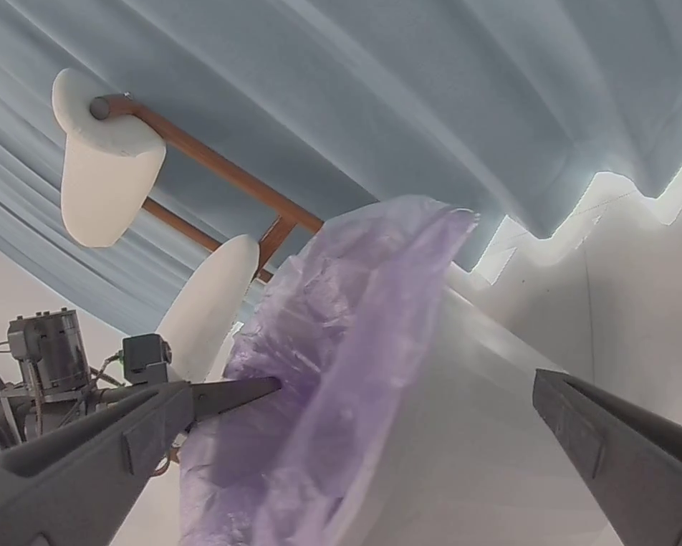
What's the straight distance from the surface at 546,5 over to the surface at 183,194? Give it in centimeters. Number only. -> 76.0
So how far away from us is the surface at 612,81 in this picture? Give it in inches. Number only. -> 13.8
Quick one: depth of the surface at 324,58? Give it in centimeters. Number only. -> 54.8
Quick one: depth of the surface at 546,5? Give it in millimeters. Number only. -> 303
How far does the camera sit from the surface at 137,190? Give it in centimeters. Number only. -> 65.5
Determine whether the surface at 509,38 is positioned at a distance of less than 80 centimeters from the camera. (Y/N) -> Y
